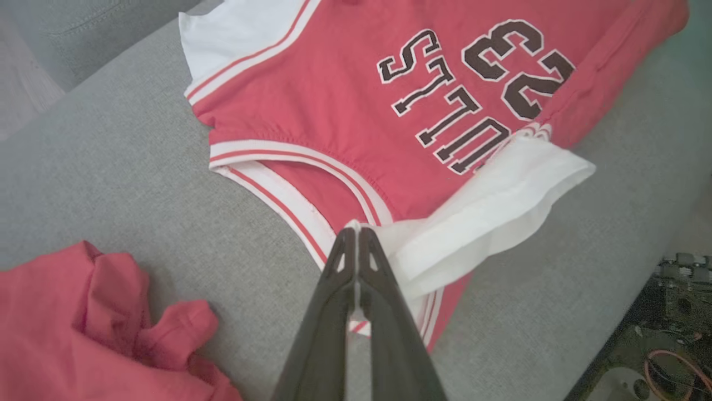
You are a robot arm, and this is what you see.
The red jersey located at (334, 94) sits 21.3cm from the camera.
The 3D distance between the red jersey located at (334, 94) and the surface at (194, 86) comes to 11.0cm.
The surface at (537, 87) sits 21.9cm from the camera.
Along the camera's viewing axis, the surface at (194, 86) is 21.0cm out.
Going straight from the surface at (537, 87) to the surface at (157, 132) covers 31.2cm.
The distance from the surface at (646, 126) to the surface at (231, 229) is 35.9cm.
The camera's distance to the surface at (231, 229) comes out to 19.0cm.
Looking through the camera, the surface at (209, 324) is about 16.2cm away.
